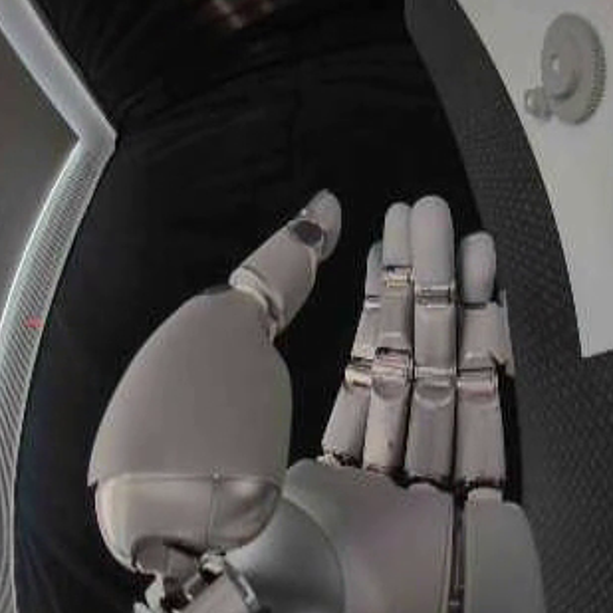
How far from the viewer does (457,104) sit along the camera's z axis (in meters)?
0.307

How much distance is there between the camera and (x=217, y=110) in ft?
3.620

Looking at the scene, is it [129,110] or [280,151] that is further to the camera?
[129,110]

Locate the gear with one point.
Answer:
(574, 40)

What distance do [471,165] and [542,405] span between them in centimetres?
25.3

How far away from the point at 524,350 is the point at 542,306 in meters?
0.053

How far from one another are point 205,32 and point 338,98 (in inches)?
28.97

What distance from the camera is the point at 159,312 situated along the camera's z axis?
2.870 ft

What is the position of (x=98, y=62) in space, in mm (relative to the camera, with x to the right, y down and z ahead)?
(-1199, -1126, 1048)

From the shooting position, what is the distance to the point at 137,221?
3.524ft

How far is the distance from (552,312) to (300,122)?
939 millimetres

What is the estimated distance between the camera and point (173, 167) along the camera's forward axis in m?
1.089

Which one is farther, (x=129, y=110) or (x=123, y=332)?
(x=129, y=110)

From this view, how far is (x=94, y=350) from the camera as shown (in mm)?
960

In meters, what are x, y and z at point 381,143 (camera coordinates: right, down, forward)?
(0.236, -0.410, 0.780)

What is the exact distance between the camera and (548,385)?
0.189 meters

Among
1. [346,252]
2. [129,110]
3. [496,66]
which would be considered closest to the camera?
[496,66]

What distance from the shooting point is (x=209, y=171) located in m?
0.990
